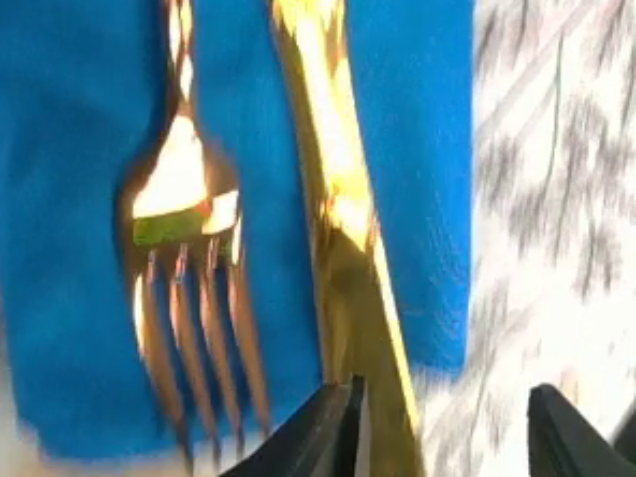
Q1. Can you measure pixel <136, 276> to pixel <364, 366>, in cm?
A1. 4.8 cm

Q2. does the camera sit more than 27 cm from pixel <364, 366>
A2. No

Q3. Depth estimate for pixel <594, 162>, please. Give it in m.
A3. 0.205 m

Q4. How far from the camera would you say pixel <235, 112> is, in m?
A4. 0.172 m

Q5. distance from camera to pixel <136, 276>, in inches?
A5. 6.9 in

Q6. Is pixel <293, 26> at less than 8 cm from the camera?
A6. No

